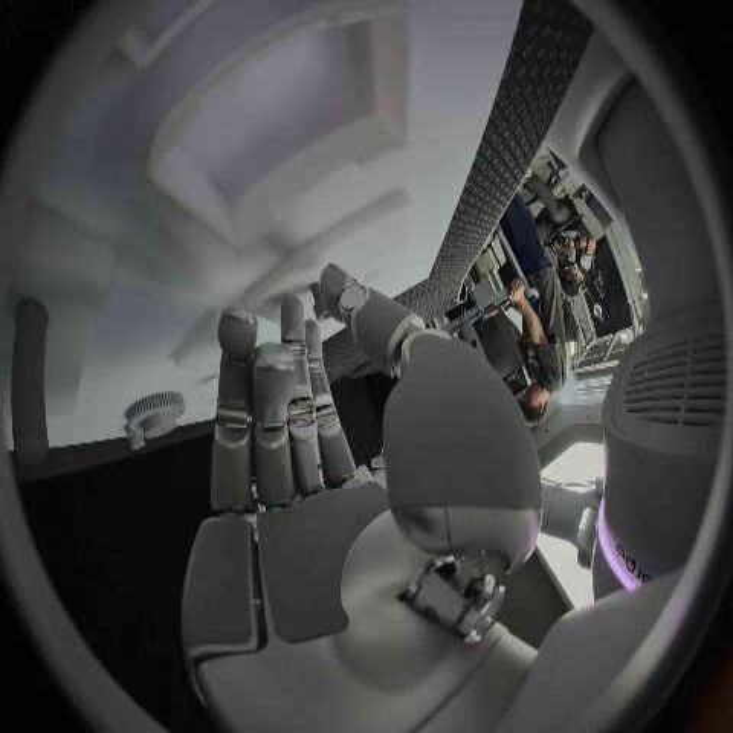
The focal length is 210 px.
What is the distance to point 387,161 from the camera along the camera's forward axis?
75 millimetres

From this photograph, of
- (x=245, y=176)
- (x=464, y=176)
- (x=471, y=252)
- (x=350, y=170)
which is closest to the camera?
(x=245, y=176)

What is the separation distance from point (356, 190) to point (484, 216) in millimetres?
174

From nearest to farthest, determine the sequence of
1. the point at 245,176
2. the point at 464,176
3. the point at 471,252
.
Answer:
the point at 245,176 → the point at 464,176 → the point at 471,252

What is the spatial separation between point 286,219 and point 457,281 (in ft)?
1.216

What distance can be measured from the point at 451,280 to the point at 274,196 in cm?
33.7

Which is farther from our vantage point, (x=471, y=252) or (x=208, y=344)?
(x=471, y=252)

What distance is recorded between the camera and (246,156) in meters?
0.046

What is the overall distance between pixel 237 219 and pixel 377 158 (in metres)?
0.063

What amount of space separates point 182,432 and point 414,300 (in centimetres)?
44.2

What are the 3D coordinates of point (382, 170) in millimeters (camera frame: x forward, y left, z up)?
(79, -10, 73)

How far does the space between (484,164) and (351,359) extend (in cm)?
42.8

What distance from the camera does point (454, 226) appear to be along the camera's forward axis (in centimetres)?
17.0

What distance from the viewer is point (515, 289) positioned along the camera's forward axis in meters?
0.921

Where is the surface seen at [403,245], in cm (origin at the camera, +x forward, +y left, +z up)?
(14.9, -3.4, 7.6)

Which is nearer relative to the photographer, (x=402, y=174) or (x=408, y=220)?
(x=402, y=174)

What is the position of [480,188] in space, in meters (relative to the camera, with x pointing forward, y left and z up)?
(0.127, -0.097, 0.115)

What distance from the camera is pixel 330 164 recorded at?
6.6cm

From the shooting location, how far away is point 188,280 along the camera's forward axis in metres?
0.072

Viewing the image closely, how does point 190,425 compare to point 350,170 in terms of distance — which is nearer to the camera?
point 350,170

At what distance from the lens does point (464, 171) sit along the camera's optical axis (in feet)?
0.325

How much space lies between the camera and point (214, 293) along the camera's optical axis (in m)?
0.090

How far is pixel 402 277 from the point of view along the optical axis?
20.7 centimetres
